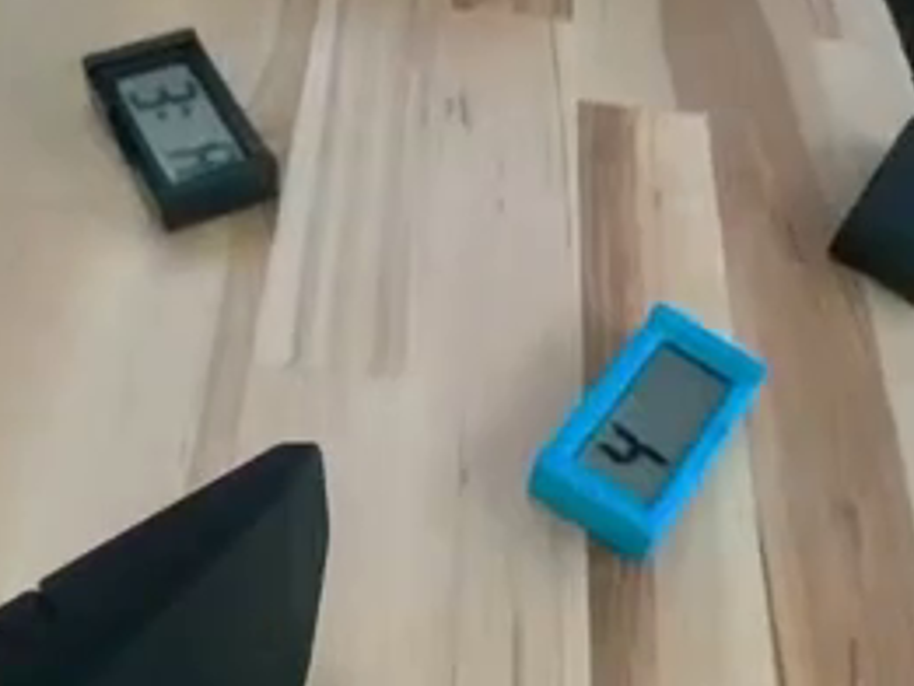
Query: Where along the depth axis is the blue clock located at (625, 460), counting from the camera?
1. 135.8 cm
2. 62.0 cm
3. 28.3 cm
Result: 3. 28.3 cm
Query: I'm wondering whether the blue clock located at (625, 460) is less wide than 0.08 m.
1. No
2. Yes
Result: 2. Yes
